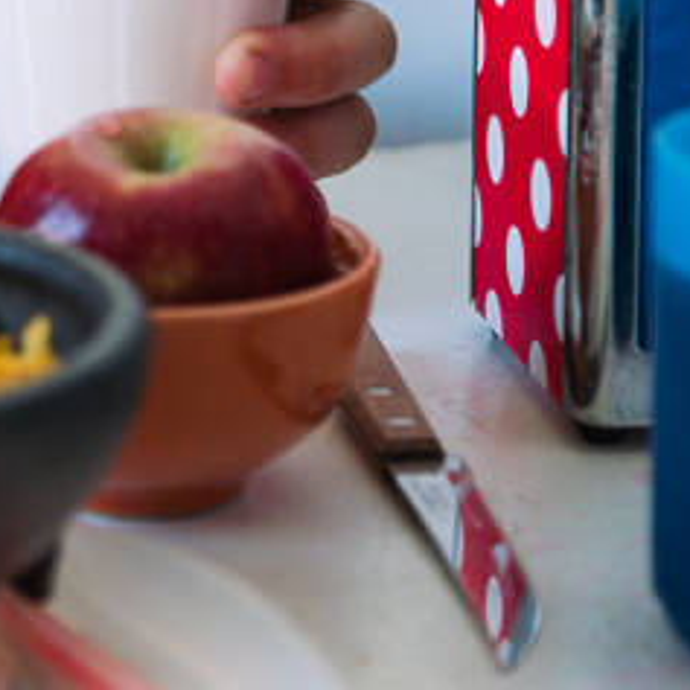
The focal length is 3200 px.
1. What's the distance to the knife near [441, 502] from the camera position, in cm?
68.4 cm
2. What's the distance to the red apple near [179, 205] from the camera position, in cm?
65.1 cm
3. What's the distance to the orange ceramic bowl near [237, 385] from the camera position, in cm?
65.0 cm
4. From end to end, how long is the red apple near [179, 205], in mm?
66 mm
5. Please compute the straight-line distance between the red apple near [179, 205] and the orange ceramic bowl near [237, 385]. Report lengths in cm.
3.9 cm
